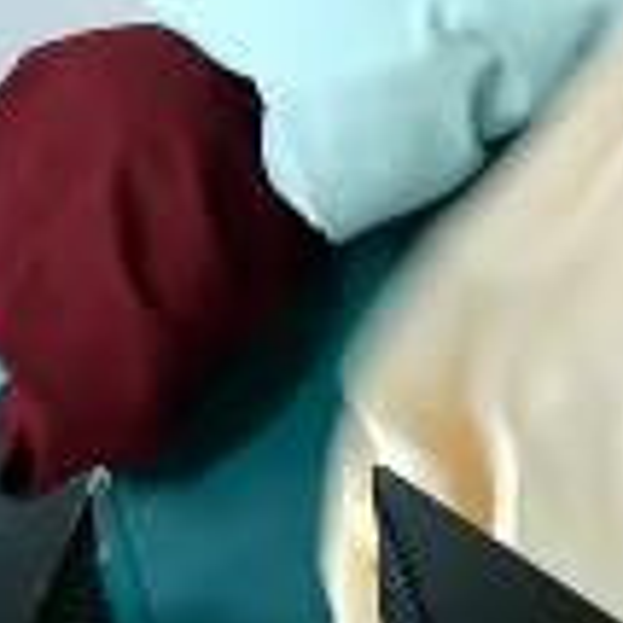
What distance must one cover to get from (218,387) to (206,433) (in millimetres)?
18

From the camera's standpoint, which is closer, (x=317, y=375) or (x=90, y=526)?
(x=90, y=526)

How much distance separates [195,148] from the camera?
0.46m

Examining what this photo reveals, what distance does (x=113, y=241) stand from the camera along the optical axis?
45.4cm

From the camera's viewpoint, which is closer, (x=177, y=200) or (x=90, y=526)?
(x=90, y=526)

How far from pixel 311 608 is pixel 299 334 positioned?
0.10 m

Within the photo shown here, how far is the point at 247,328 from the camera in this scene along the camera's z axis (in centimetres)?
48.4

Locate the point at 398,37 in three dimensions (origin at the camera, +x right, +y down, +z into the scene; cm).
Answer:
(2.9, -9.0, 44.4)

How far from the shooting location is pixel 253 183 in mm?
469

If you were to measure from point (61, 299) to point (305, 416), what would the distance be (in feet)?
0.32

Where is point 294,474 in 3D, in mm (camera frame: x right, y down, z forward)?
(-6, 57, 473)

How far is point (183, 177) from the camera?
18.06 inches

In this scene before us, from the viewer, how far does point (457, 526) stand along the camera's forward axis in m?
0.14

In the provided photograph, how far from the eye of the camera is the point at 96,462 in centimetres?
49.3

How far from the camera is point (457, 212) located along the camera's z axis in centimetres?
46.5

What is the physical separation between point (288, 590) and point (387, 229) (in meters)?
0.13

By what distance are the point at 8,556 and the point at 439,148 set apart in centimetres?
33.0

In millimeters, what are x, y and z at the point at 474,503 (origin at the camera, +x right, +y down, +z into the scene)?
(49, 58, 410)

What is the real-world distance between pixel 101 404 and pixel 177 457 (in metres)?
0.05

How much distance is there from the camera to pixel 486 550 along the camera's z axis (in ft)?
0.45

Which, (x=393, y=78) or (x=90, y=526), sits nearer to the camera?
(x=90, y=526)
